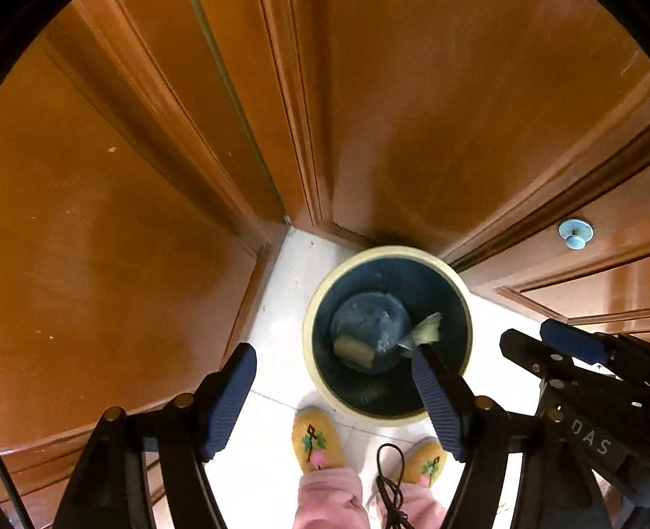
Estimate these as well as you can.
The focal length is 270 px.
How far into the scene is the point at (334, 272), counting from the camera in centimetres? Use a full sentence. The distance from the camera to the point at (334, 272) comes out to 34.1 centimeters.
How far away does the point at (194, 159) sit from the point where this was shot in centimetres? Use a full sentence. The depth at the point at (194, 159) is 19.6 centimeters.
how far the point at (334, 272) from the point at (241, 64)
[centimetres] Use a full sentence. Measured point to point, the point at (334, 272) and the point at (241, 64) are 25.9 centimeters apart.
